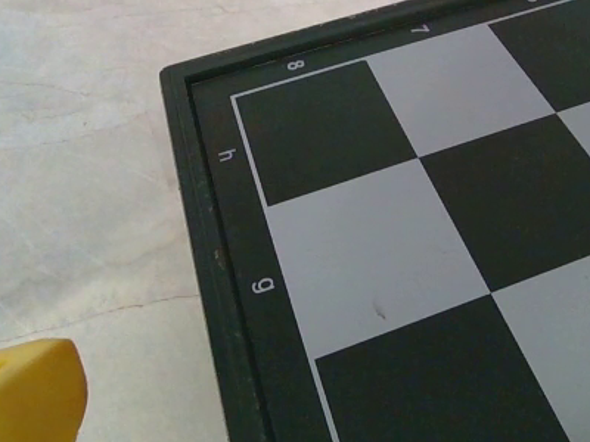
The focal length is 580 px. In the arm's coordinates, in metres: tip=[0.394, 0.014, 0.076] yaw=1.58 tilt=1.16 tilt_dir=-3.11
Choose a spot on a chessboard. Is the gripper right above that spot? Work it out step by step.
Chessboard: at (486, 237)
Where the gripper would land: (375, 413)
Error right in the picture: about 0.026 m
Error up in the picture: about 0.038 m
Picture right, in the arm's axes = (cos(yaw), sin(yaw)) = (cos(1.58), sin(1.58)) = (-0.009, 1.000)
Picture up, in the arm's axes = (-sin(yaw), cos(yaw)) = (-1.000, -0.009)
Move = error right * picture right + error up * picture up = 0.026 * (-0.009, 1.000) + 0.038 * (-1.000, -0.009) = (-0.038, 0.026) m
Target = tip + move = (0.394, 0.014) + (-0.038, 0.026) = (0.356, 0.040) m
Distance to move = sqrt((-0.038)^2 + 0.026^2) = 0.046 m
Lined up (within 0.02 m)? 0.046 >= 0.02, so no
